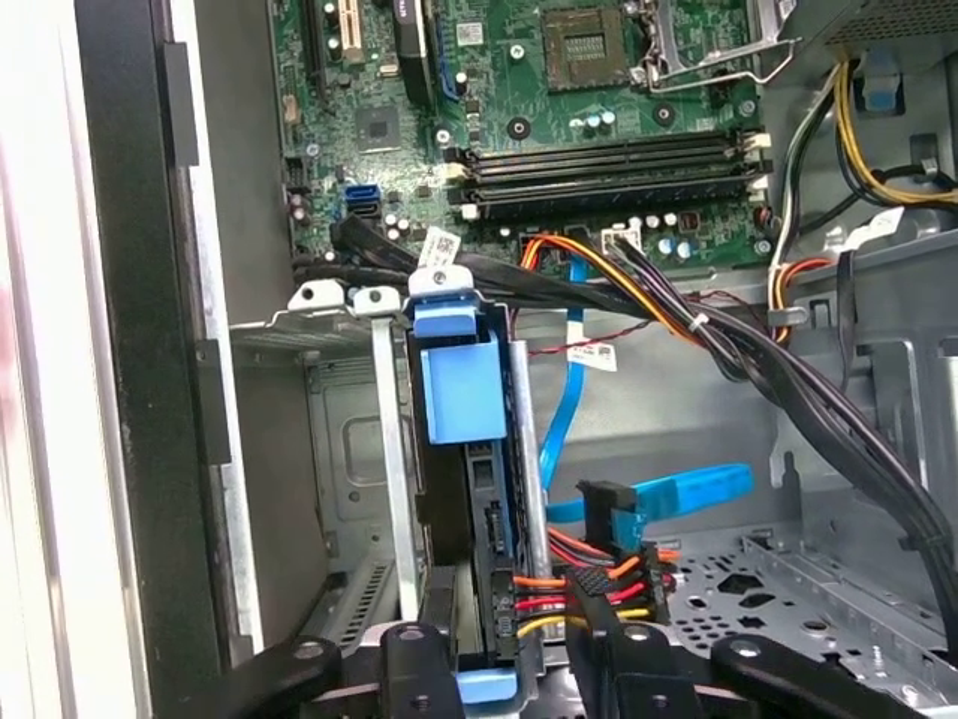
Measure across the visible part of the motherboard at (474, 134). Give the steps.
Physical span: about 23.9 cm
Opposite edges: (282, 134), (762, 134)
Apparent span = 762 - 282 = 480 px
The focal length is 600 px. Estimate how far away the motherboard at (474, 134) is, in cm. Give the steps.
Distance = focal length * physical span / apparent span = 600 * 23.9 / 480 = 29.9 cm
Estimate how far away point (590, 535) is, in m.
0.189
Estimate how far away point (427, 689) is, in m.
0.090
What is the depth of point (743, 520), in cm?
32.0
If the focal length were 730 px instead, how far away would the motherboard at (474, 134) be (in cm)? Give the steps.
Distance = focal length * physical span / apparent span = 730 * 23.9 / 480 = 36.3 cm
